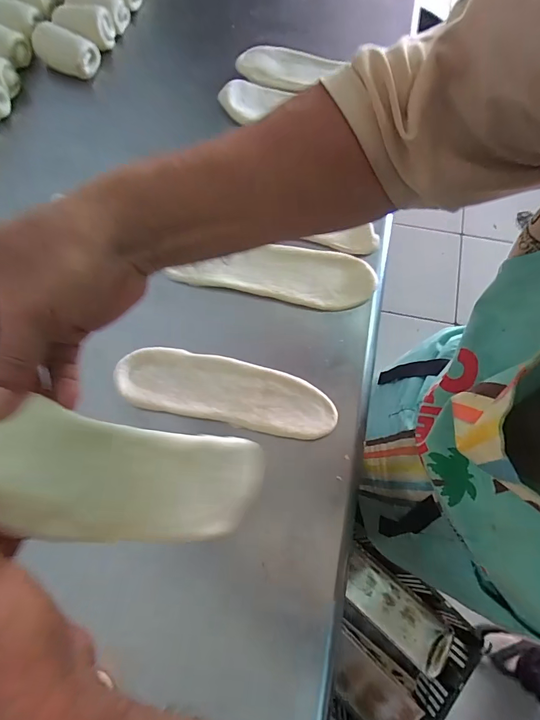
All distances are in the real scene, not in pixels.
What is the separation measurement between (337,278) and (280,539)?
19.98 inches

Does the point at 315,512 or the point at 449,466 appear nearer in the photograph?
the point at 449,466

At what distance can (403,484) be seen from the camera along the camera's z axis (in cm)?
48.8

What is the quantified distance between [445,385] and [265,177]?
0.22 meters

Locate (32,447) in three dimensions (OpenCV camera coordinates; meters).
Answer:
(-0.125, 0.046, 0.202)

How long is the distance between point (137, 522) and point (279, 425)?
18.4cm

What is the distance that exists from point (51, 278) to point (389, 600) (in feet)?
4.00

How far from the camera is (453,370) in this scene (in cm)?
31.6

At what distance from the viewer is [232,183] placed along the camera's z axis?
21.6 centimetres

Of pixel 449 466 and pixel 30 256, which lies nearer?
pixel 30 256

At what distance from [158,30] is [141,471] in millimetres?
761

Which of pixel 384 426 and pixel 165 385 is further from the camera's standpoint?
pixel 384 426

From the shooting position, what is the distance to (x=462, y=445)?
0.824 feet

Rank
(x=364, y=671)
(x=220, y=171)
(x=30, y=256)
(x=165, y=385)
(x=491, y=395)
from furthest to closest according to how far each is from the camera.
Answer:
(x=364, y=671) → (x=165, y=385) → (x=491, y=395) → (x=220, y=171) → (x=30, y=256)

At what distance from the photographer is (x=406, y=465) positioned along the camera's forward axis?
1.584 feet

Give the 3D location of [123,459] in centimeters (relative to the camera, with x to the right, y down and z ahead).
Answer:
(-9.2, 6.2, 24.0)

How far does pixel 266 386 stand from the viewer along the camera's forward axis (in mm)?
419

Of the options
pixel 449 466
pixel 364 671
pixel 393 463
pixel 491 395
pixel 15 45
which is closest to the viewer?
pixel 491 395

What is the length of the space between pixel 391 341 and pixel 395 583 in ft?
2.70

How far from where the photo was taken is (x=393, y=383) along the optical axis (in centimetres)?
60.2

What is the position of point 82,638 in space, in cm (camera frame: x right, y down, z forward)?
(-8.8, 13.1, 18.1)

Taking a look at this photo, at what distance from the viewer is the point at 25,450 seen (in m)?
0.20

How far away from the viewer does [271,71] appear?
569mm
